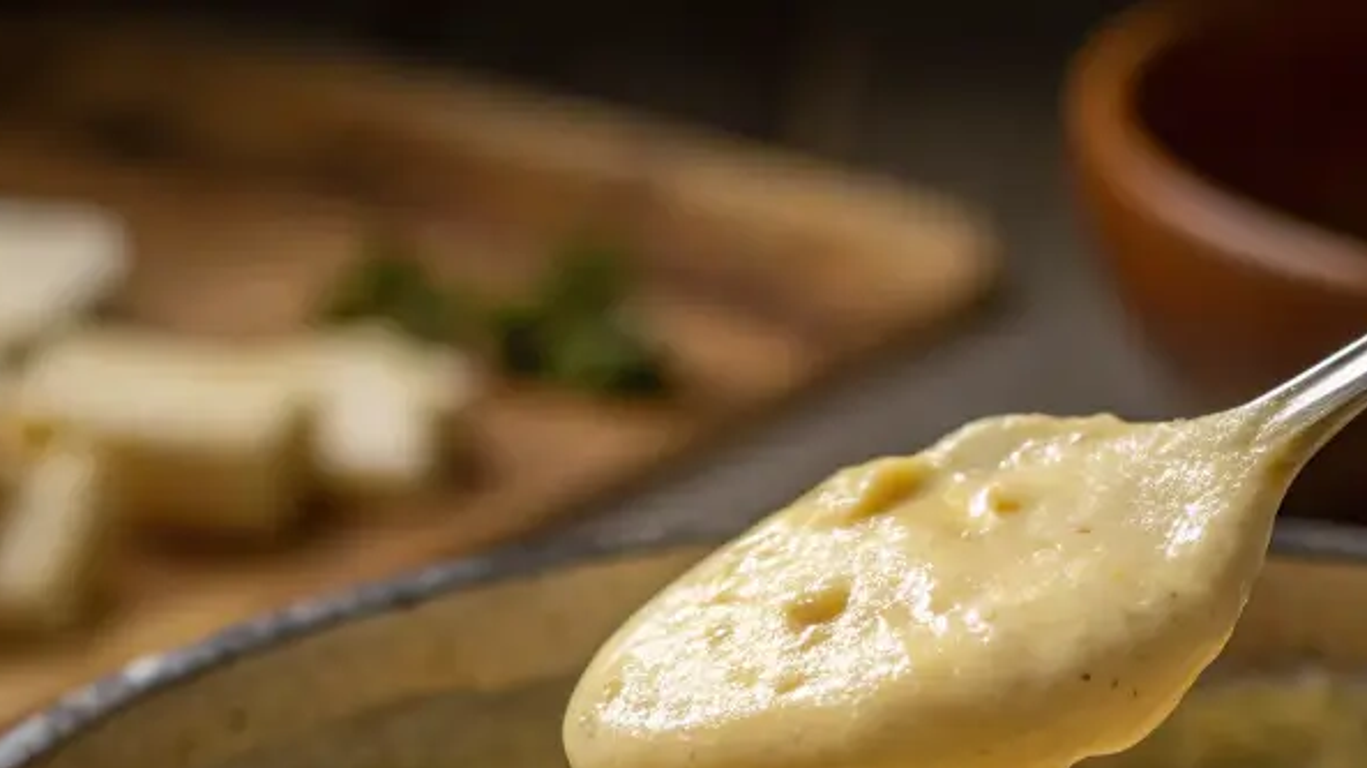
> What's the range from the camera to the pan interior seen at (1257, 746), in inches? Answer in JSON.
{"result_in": 22}
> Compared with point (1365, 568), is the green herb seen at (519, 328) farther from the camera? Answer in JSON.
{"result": true}
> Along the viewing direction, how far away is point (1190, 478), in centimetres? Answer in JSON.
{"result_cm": 46}
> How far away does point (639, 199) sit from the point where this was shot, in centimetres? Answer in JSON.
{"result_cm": 74}
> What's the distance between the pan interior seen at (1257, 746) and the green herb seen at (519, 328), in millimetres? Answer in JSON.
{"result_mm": 173}
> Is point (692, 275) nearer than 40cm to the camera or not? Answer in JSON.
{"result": false}
